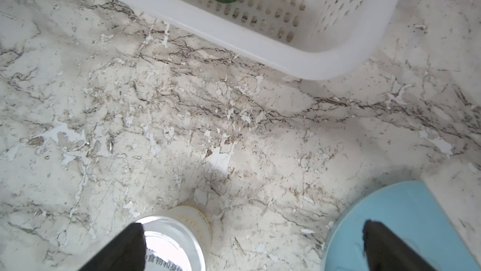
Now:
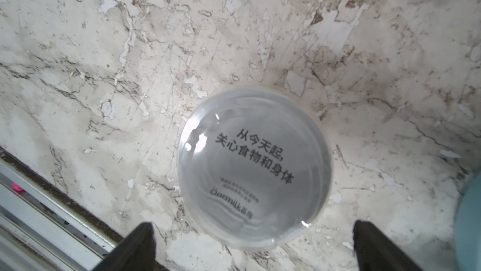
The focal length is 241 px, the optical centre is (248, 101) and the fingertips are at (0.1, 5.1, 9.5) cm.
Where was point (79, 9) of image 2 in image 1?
[46, 164]
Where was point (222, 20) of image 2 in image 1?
[148, 160]
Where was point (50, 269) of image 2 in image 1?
out of view
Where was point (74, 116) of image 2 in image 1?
[33, 249]
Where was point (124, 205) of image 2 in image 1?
out of view
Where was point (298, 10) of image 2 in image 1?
[196, 149]
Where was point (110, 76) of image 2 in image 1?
[66, 210]
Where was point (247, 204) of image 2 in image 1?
out of view
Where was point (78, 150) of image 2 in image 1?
out of view
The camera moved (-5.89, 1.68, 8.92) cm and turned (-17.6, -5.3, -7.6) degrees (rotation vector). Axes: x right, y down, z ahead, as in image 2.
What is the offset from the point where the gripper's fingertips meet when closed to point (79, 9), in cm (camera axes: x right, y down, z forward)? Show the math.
Match in image 1: (46, 164)
Lens distortion: small, but non-square pixels can throw off triangulation
Estimated depth ≈ 17.3 cm
Right of the camera ≈ -12.2 cm
Down from the camera ≈ -6.2 cm
From the fingertips = (right, down, depth) - fingertips = (-12.2, -6.2, 17.3) - (0.1, 5.1, 9.5) = (-12.3, -11.3, 7.8) cm
Between the fingers? no
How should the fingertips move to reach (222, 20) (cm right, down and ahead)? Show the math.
Match in image 1: (148, 160)
Lens distortion: small, but non-square pixels can throw off triangulation
Estimated depth ≈ 15.7 cm
Right of the camera ≈ -1.7 cm
Down from the camera ≈ -4.9 cm
From the fingertips = (right, down, depth) - fingertips = (-1.7, -4.9, 15.7) - (0.1, 5.1, 9.5) = (-1.8, -10.0, 6.2) cm
Between the fingers? no
